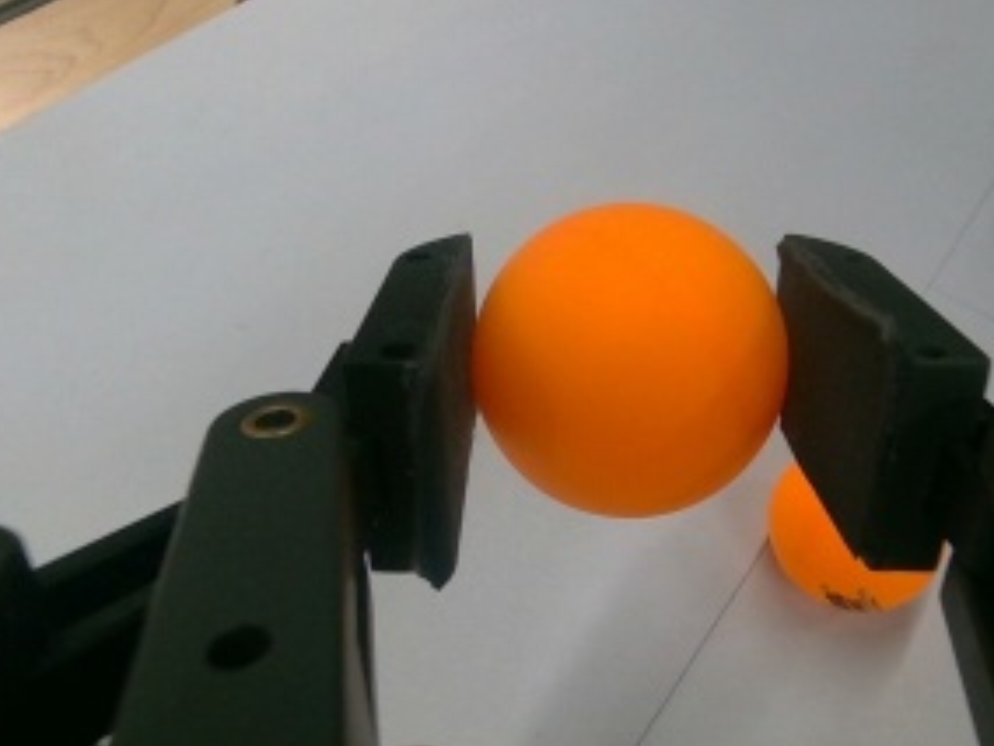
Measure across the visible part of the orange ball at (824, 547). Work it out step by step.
Real span: about 3.3 cm
Endpoints: (771, 504), (893, 604)
Apparent span = sqrt((893 - 771)^2 + (604 - 504)^2) = 158 px
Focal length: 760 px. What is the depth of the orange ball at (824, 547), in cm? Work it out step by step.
Depth = focal length * real span / apparent span = 760 * 3.3 / 158 = 15.9 cm
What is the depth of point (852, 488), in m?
0.089
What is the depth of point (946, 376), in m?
0.078
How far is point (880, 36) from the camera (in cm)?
33.2
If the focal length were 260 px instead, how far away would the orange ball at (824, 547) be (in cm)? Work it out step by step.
Depth = focal length * real span / apparent span = 260 * 3.3 / 158 = 5.4 cm
